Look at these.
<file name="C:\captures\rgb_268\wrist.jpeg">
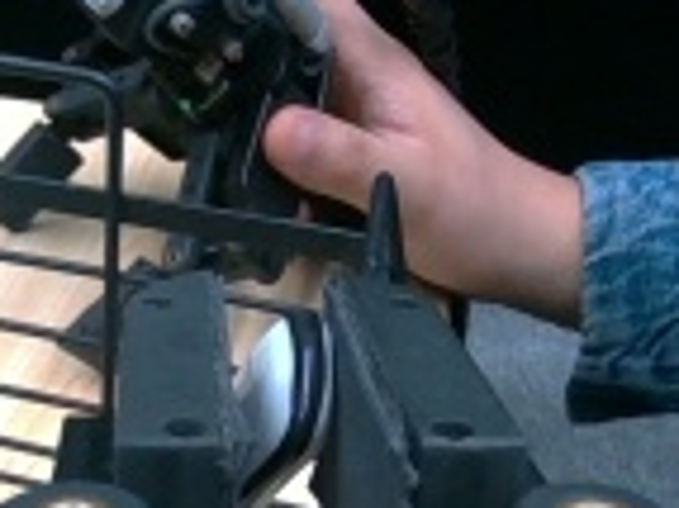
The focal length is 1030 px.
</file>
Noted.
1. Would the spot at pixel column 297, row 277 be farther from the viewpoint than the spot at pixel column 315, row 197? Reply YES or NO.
YES.
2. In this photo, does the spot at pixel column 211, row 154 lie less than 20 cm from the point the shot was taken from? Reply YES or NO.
NO.
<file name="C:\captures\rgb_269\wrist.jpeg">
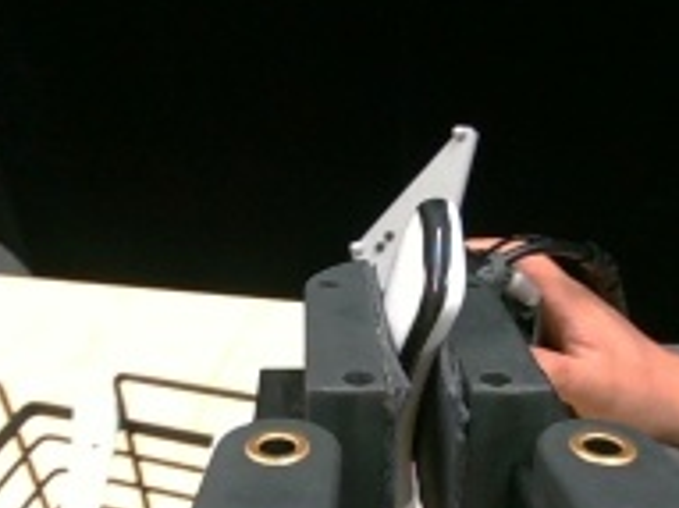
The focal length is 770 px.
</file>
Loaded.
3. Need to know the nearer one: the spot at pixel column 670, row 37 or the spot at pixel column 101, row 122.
spot at pixel column 670, row 37
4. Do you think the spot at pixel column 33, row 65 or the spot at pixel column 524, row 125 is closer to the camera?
spot at pixel column 524, row 125
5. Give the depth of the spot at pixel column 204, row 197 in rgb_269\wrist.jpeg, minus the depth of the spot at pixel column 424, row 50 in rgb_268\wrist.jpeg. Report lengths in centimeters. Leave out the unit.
87.4
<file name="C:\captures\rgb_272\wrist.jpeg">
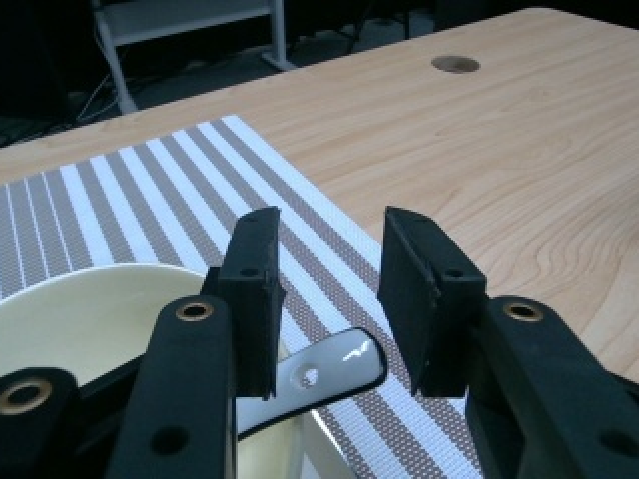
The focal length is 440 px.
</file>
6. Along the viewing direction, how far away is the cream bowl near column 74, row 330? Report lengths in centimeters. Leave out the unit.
15.5
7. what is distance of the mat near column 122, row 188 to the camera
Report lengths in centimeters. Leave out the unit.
30.5
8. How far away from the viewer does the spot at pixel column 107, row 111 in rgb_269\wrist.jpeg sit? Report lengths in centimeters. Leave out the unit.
122.4
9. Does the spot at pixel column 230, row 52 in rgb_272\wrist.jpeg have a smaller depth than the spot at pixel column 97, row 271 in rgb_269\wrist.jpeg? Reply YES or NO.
NO.
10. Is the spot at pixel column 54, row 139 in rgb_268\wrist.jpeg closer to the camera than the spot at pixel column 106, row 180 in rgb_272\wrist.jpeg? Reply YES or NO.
NO.
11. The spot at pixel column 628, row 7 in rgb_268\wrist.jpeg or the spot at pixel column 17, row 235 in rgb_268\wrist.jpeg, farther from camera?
spot at pixel column 628, row 7 in rgb_268\wrist.jpeg
